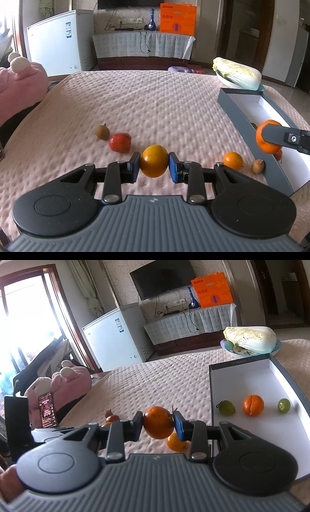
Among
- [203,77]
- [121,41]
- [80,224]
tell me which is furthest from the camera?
[121,41]

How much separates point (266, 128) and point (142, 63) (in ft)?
5.688

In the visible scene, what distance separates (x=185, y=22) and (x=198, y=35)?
1.654ft

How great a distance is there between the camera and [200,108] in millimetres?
342

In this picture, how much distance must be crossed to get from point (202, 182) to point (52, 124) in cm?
31.6

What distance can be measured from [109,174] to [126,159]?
0.141 m

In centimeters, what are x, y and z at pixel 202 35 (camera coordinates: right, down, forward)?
(67.9, -123.4, 173.0)

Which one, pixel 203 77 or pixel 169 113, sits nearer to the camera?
pixel 169 113

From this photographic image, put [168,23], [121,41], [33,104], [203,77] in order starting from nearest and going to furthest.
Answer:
[33,104] < [203,77] < [168,23] < [121,41]

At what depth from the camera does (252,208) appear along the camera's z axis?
45mm

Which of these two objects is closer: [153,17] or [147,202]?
[147,202]

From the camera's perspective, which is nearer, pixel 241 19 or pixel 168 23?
pixel 168 23

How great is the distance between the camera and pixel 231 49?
9.193 ft

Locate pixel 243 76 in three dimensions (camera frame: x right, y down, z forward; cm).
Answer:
(30.7, -15.8, 41.4)

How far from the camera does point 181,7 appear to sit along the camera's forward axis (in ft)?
3.920

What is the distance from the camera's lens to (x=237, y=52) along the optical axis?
278.4 cm

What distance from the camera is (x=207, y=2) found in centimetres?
140.3

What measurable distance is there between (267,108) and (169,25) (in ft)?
4.918

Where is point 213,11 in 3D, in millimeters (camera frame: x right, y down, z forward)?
(838, -1555, 1479)

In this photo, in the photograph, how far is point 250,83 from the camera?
1.333 ft

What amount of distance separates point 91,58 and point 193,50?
4.760 feet

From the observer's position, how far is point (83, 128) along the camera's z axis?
0.870 feet

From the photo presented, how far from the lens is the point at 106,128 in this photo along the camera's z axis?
0.803 feet
